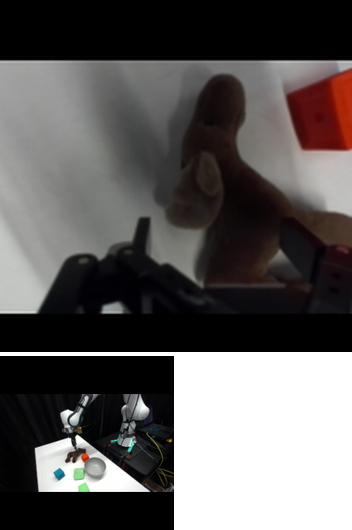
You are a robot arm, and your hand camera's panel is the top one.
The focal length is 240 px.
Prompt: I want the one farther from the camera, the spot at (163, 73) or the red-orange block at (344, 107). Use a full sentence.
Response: Of the spot at (163, 73) and the red-orange block at (344, 107), the one farther from the camera is the spot at (163, 73).

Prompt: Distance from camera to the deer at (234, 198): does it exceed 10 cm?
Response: yes

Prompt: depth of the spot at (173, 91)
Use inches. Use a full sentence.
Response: The spot at (173, 91) lies at roughly 8.4 in from the camera.

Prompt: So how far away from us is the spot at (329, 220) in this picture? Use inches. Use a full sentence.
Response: Measured from the camera, the spot at (329, 220) is 7.4 in away.

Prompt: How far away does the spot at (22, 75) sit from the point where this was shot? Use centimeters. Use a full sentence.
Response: From where the picture was taken, the spot at (22, 75) is about 19.9 cm away.

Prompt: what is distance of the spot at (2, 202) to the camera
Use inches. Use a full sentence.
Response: The distance between the lens and the spot at (2, 202) is 8.1 in.

